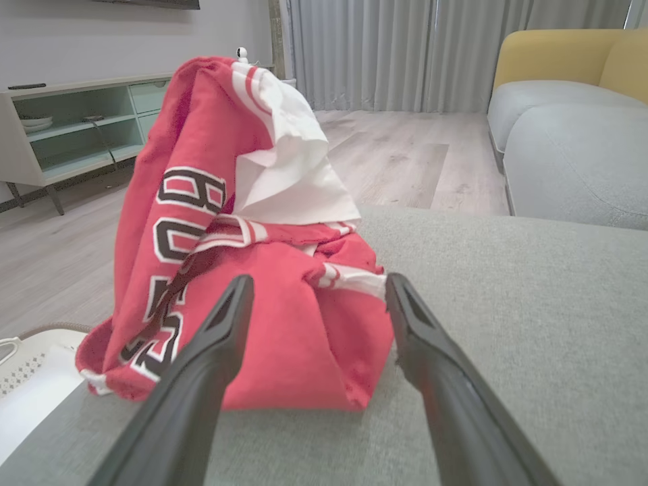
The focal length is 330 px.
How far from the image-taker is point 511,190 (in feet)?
3.660

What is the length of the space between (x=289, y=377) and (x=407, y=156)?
1.999m

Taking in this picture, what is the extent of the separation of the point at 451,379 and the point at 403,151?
85.75 inches

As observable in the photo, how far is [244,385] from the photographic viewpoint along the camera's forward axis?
150 mm

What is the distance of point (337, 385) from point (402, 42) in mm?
3798

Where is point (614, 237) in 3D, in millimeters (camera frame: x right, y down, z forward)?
(299, -5, 335)

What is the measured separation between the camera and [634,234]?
0.342 m

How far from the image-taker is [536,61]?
2263 millimetres

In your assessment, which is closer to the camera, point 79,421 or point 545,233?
point 79,421

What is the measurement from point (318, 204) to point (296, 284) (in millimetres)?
101

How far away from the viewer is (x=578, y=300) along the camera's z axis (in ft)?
0.787

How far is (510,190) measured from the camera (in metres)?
1.121

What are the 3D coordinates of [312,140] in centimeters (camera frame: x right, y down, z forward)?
(-0.7, -6.0, 19.7)

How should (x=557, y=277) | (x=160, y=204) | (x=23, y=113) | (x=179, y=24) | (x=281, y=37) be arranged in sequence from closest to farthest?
1. (x=160, y=204)
2. (x=557, y=277)
3. (x=23, y=113)
4. (x=179, y=24)
5. (x=281, y=37)

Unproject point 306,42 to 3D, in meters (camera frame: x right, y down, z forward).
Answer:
(-0.191, -2.147, 3.597)

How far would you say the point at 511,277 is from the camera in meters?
0.271

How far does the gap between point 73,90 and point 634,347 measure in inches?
73.62

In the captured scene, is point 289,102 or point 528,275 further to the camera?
point 528,275

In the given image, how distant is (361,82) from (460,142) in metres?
1.728

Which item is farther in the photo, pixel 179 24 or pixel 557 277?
pixel 179 24

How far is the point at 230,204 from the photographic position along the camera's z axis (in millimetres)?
229

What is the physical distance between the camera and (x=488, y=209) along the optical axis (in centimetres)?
128.7

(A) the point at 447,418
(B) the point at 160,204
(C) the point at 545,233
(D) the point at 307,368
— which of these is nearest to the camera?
(A) the point at 447,418
